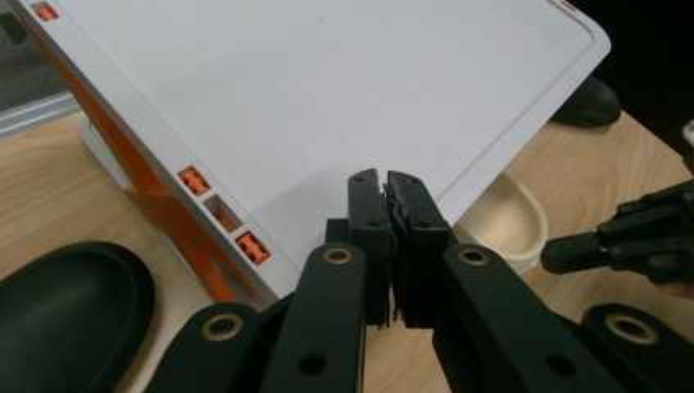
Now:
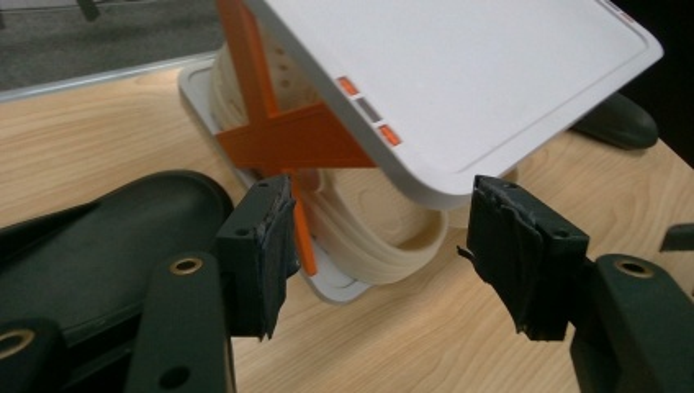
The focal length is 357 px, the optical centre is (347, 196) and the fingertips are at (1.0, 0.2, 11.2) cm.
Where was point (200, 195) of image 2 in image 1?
[107, 272]
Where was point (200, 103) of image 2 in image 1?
[103, 155]
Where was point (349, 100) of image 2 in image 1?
[196, 202]
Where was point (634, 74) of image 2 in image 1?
[580, 80]
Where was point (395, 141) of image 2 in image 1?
[260, 256]
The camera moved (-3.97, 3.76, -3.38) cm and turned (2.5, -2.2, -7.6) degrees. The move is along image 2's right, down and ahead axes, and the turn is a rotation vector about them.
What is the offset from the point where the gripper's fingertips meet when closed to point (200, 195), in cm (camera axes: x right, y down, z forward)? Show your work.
Same point in image 1: (107, 272)
Lens distortion: small
Without the rotation = (107, 272) rotated by (-2.5, 2.2, 7.6) degrees = (116, 255)
Parallax in x = 116 - 200 = -84 px
Pixels from centre = 116 - 347 = -231 px
Depth = (focal length * move right - pixels from centre * move ahead) / parallax = (357 * (-3.97) - (-231) * (-3.38)) / (-84) = (-1417.29 - 780.78) / (-84) = -2198.07 / (-84) = 26.2 cm
Right of the camera = (x - centre x) * depth / focal length = (200 - 347) * 26.2 / 357 = -10.8 cm
Down from the camera = (y - centre y) * depth / focal length = (195 - 196) * 26.2 / 357 = -0.1 cm
Offset = (right, down, depth) - fingertips = (-10.8, -0.1, 26.2) - (1.0, 0.2, 11.2) = (-11.8, -0.3, 15.0) cm
If I closed now, would that point be between the fingertips? no
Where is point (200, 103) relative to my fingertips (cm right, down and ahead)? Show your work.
Same point in image 1: (103, 155)
Lens distortion: small
Without the rotation = (103, 155) rotated by (-2.5, 2.2, 7.6) degrees = (130, 141)
Parallax in x = 130 - 200 = -70 px
Pixels from centre = 130 - 347 = -217 px
Depth = (focal length * move right - pixels from centre * move ahead) / parallax = (357 * (-3.97) - (-217) * (-3.38)) / (-70) = (-1417.29 - 733.46) / (-70) = -2150.75 / (-70) = 30.7 cm
Right of the camera = (x - centre x) * depth / focal length = (200 - 347) * 30.7 / 357 = -12.6 cm
Down from the camera = (y - centre y) * depth / focal length = (103 - 196) * 30.7 / 357 = -8.0 cm
Offset = (right, down, depth) - fingertips = (-12.6, -8.0, 30.7) - (1.0, 0.2, 11.2) = (-13.6, -8.2, 19.5) cm
If I closed now, would that point be between the fingertips? no
